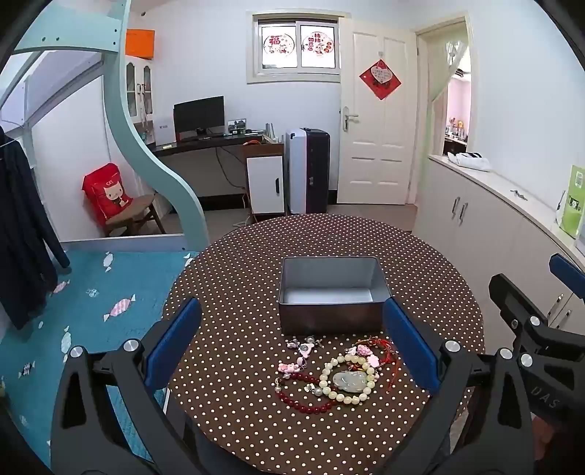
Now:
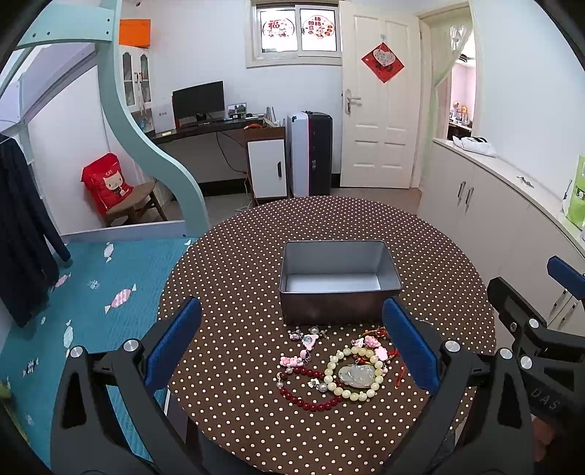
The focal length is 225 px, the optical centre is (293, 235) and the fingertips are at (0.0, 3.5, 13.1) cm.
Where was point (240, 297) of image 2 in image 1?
[240, 309]
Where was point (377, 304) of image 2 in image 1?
[370, 315]
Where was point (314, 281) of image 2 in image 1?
[311, 294]
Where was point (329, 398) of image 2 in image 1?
[324, 402]
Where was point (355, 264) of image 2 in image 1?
[349, 279]
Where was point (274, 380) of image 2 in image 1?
[272, 385]
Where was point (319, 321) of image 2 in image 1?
[314, 331]
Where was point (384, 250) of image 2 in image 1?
[377, 266]
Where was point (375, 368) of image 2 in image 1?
[367, 374]
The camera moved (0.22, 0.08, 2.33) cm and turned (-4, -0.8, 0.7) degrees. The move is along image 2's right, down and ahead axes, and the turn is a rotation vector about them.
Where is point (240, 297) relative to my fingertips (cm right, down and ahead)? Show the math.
Same point in image 1: (240, 309)
Lens distortion: small
Corrected for the turn = (240, 309) rotated by (4, 0.8, -0.7) degrees = (245, 292)
Parallax in x = 245 − 240 = 5 px, too small to triangulate
Depth by eye ≈ 31.7 cm
Right of the camera ≈ -7.8 cm
Down from the camera ≈ 9.2 cm
Offset = (right, down, depth) − fingertips = (-7.8, 9.2, 31.7) − (0.0, 3.5, 13.1) = (-7.8, 5.7, 18.6) cm
If I closed now, would that point be between the fingertips? no
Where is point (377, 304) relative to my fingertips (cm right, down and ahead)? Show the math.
Same point in image 1: (370, 315)
Lens distortion: small
Corrected for the turn = (370, 315) rotated by (4, 0.8, -0.7) degrees = (373, 297)
Parallax in y = 297 − 304 = -7 px, too small to triangulate
Depth by eye ≈ 24.7 cm
Right of the camera ≈ 10.1 cm
Down from the camera ≈ 8.3 cm
Offset = (right, down, depth) − fingertips = (10.1, 8.3, 24.7) − (0.0, 3.5, 13.1) = (10.1, 4.8, 11.6) cm
If I closed now, would that point be between the fingertips? no
